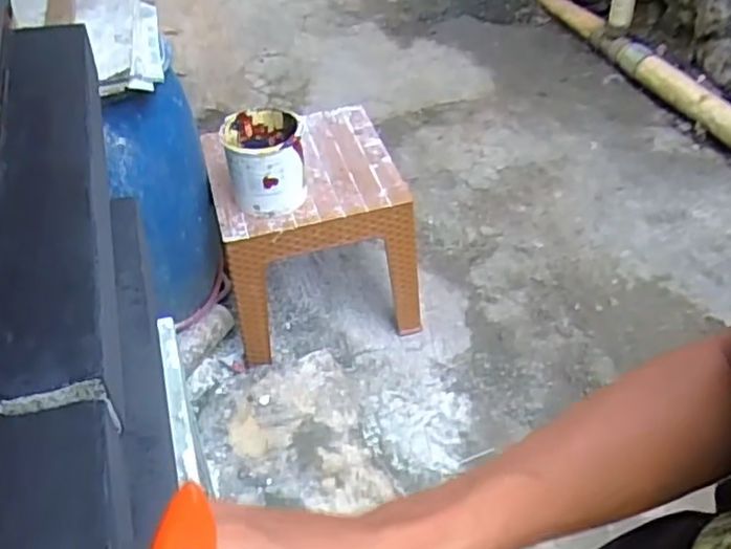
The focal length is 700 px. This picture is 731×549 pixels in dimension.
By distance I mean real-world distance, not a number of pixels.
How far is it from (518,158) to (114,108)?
69.05 inches

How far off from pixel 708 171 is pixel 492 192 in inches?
30.81

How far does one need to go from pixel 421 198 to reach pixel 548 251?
47.1 centimetres

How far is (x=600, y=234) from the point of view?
237.7cm

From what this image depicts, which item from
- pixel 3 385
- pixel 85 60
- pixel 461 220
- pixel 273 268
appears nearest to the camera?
pixel 3 385

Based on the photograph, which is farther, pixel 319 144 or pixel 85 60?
pixel 319 144

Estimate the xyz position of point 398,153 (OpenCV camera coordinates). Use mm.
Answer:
(125, -460, 2676)

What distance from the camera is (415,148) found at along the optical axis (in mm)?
2716

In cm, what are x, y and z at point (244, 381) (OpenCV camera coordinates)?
(-30.8, 27.3, 179.2)

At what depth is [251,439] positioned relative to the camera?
167.3 centimetres

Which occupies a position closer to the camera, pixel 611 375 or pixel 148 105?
pixel 148 105

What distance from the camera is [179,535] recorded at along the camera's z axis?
258 mm

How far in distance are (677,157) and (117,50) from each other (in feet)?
6.948

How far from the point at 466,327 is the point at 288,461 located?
2.186 feet

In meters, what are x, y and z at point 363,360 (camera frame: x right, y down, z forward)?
(-0.004, 0.233, 1.899)

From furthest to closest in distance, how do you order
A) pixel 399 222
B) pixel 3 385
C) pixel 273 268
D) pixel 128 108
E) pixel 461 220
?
pixel 461 220 → pixel 273 268 → pixel 399 222 → pixel 128 108 → pixel 3 385

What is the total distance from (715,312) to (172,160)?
5.149 feet

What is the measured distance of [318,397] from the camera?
176.7 centimetres

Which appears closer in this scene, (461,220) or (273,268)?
(273,268)

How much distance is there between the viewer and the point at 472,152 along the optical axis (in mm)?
2749

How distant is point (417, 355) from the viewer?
6.342 ft

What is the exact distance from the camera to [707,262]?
2.198 metres

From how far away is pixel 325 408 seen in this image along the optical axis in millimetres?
1756
